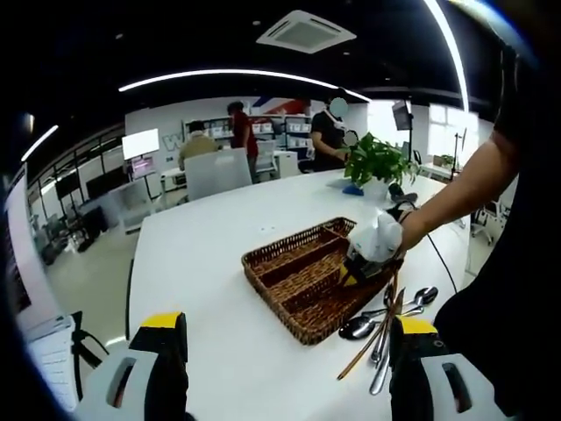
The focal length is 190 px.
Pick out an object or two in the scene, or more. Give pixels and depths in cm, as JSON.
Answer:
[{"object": "white table", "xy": [206, 254], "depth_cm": 50.3}]

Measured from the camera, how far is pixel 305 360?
0.239 metres

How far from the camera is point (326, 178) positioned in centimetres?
127.0

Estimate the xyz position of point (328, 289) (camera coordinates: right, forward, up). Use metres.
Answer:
(0.078, 0.374, -0.134)

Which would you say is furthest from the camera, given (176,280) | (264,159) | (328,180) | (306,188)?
(264,159)

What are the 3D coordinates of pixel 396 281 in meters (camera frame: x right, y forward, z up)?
(0.248, 0.373, -0.127)

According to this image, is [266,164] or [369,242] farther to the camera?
[266,164]

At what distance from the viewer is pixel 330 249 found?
478mm

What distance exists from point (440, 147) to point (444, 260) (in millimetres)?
5005

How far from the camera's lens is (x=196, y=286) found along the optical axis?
38.7cm

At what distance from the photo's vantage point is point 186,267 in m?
0.450

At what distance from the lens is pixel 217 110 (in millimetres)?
3820

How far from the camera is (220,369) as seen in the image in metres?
0.217

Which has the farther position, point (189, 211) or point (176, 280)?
point (189, 211)

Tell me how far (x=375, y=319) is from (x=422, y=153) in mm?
5412

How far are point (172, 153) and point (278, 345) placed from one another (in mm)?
4972

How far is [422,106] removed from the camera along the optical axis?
3283 mm

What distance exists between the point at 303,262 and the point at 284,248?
0.080 metres
